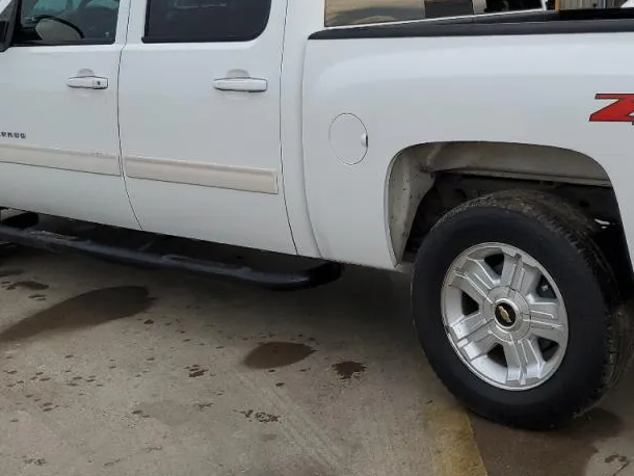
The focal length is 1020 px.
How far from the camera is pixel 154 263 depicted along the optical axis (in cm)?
492

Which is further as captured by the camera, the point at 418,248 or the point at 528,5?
the point at 528,5

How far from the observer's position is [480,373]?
3791mm

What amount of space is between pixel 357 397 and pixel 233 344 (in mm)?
891

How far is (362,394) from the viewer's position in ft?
13.8

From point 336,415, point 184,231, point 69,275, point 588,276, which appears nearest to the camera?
point 588,276

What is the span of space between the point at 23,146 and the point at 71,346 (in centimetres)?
115

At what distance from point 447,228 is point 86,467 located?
1514mm

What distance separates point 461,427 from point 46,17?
3.02 m

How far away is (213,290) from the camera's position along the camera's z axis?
5.73m

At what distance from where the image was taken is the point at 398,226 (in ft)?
13.2

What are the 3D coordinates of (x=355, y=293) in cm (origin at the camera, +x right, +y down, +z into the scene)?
(22, 30, 559)

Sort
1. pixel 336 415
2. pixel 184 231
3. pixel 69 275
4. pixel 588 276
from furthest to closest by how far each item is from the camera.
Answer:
pixel 69 275 > pixel 184 231 > pixel 336 415 > pixel 588 276

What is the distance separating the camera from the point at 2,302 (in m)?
5.67

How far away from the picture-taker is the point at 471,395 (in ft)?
12.5

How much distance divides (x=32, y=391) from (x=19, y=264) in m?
2.19

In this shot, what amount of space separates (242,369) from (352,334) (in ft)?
2.10

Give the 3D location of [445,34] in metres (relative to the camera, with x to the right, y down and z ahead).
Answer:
(0.46, -0.73, 3.63)

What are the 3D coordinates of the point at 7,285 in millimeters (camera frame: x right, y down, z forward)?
(-1739, 260, 6010)

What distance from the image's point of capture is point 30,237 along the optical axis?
572cm

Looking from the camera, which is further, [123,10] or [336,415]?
[123,10]

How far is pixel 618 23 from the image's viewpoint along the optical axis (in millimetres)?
3126

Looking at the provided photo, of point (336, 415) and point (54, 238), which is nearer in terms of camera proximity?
point (336, 415)
